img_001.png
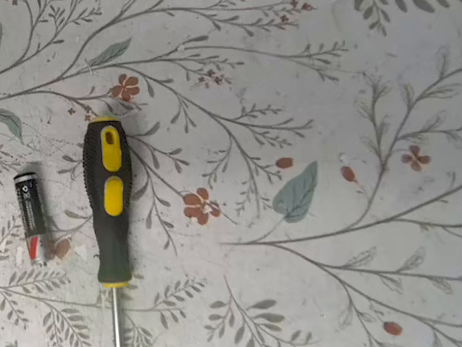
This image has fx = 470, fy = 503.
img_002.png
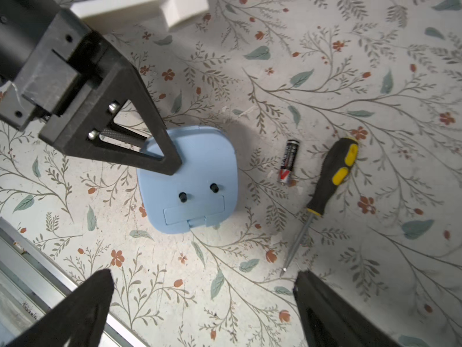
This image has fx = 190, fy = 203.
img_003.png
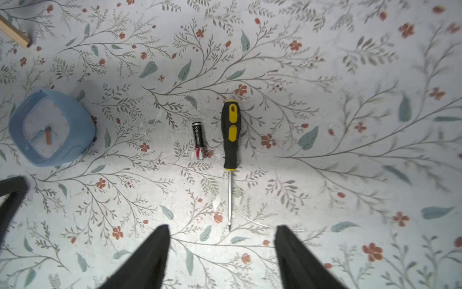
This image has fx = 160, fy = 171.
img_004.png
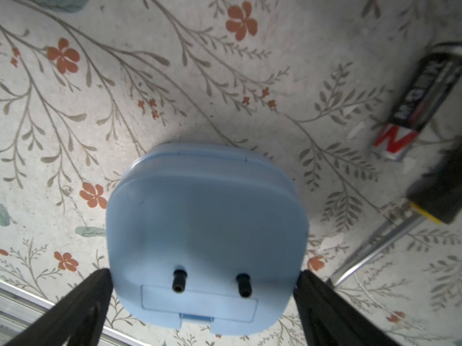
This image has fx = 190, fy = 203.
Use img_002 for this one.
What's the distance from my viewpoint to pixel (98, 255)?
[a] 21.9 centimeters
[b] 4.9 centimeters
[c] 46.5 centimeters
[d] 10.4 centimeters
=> [a]
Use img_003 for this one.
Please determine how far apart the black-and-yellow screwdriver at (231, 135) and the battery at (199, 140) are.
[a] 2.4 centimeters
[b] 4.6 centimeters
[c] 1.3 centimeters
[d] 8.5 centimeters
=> [b]
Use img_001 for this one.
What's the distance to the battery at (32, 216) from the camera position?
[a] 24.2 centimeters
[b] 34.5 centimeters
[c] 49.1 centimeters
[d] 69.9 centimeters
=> [a]
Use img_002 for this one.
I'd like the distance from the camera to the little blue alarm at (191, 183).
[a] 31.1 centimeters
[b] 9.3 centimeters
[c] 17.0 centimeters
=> [c]
